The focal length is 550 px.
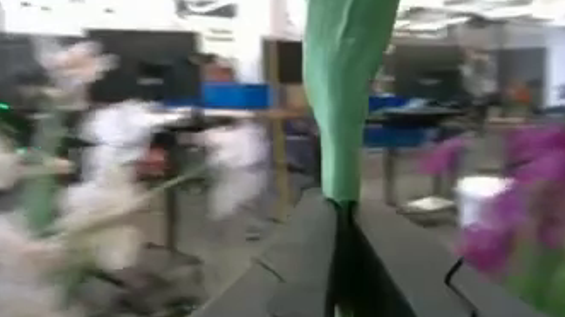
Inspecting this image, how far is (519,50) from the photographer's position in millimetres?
4488

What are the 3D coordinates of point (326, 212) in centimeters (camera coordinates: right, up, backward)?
(0.7, -0.9, -9.4)

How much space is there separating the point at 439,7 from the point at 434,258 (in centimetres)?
466.3

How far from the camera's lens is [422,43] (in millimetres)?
4392

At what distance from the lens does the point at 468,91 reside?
14.671 feet

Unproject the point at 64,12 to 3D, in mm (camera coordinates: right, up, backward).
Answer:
(-1713, 1147, -4281)

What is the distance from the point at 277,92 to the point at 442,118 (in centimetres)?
137.4

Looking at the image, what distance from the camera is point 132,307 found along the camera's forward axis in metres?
3.04

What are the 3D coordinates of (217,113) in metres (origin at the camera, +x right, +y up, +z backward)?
(-0.466, 0.331, -3.998)

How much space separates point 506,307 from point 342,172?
0.154 feet

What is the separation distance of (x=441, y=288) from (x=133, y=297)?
10.817 ft

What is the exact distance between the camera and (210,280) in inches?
135.91

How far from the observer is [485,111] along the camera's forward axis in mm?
4472

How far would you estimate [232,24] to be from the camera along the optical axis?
4.72 metres

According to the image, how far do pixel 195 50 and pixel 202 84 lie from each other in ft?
0.69

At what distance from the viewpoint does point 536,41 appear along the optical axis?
14.756ft

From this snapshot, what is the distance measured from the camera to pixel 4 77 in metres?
4.15
